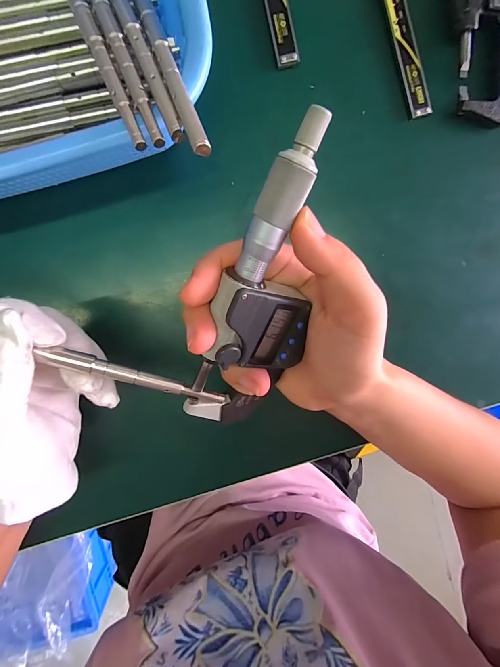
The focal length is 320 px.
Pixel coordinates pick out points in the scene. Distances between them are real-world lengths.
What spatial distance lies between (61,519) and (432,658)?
0.799ft

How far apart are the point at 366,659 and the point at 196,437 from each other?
0.576 ft

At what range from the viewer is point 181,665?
19.6cm

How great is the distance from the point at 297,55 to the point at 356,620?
1.204 feet

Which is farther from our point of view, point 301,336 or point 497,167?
point 497,167

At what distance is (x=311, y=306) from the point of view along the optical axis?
0.16 meters

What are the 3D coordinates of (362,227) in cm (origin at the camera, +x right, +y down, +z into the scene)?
(8.8, -8.4, 24.4)

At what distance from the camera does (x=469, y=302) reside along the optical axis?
256mm

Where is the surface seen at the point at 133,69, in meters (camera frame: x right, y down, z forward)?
(-0.058, -0.132, 0.153)

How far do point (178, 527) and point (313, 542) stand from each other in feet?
0.54

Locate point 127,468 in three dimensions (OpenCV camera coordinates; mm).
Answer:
(-99, 109, 266)

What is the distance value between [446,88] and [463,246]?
119 mm

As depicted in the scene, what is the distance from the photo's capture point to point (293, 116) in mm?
229

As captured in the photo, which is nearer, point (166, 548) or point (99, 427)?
point (99, 427)

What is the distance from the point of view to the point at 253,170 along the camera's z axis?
23.2cm

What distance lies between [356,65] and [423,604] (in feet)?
1.21

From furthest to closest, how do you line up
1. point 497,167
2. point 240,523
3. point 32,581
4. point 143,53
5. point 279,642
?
point 32,581, point 240,523, point 497,167, point 279,642, point 143,53

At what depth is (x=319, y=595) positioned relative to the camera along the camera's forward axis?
0.21 m

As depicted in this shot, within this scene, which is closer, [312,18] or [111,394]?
[111,394]

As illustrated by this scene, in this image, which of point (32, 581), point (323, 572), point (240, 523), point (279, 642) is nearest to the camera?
point (279, 642)

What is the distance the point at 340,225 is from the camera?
24.2cm

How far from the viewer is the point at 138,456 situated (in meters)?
0.27

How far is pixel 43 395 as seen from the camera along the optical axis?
7.42 inches
